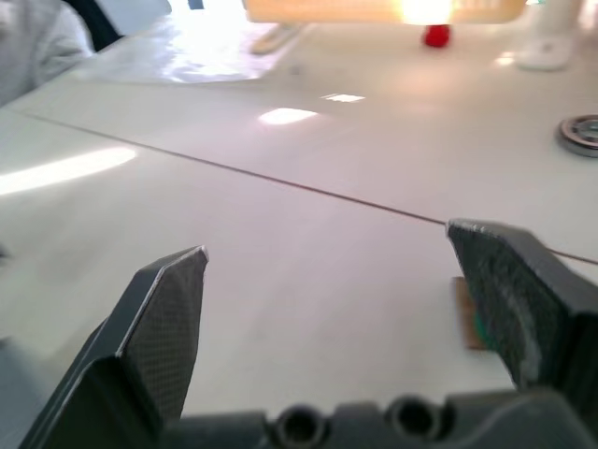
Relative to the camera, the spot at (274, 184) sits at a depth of 32.3 cm.
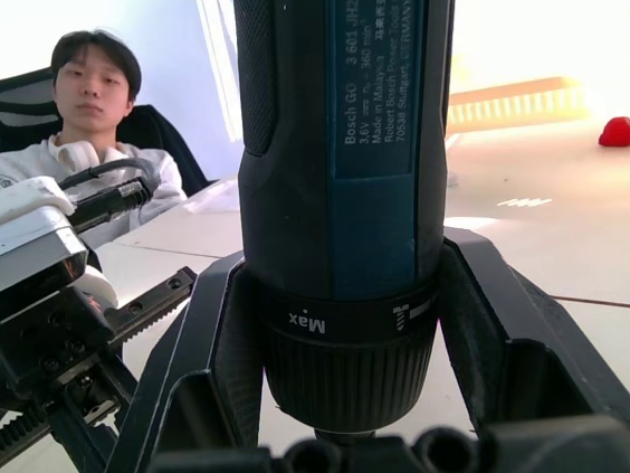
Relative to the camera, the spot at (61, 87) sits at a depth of 95.2 cm.
